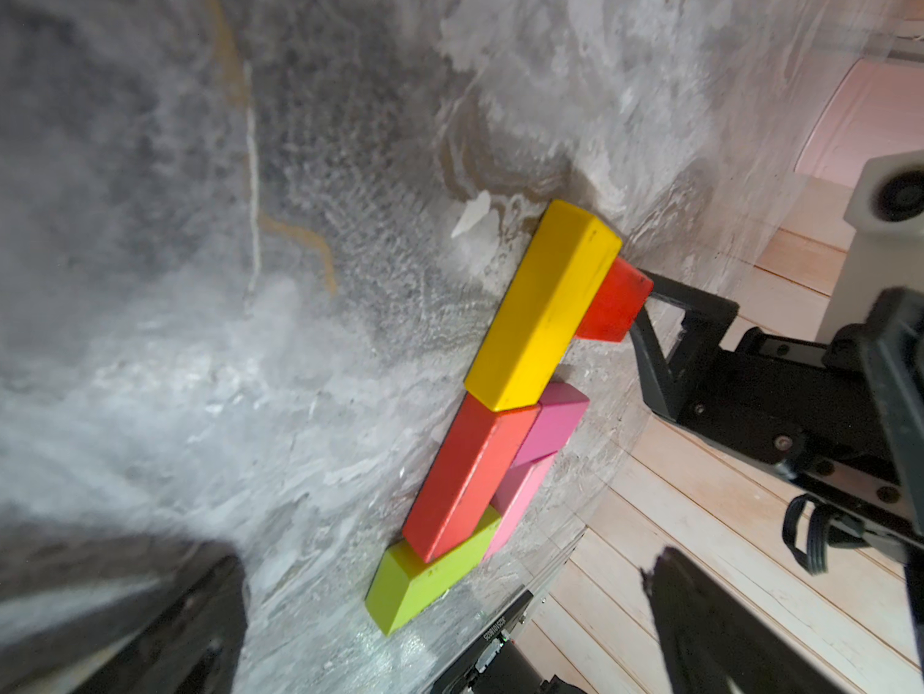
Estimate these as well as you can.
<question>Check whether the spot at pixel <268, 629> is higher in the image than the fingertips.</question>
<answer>no</answer>
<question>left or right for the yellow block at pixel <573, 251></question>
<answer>right</answer>
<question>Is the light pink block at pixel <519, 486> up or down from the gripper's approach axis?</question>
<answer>down</answer>
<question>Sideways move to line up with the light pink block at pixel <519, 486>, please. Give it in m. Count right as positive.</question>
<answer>+0.031</answer>
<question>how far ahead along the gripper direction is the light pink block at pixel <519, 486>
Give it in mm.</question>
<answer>75</answer>
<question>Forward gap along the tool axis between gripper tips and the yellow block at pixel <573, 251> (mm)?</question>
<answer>47</answer>
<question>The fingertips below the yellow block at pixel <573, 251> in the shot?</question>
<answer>yes</answer>
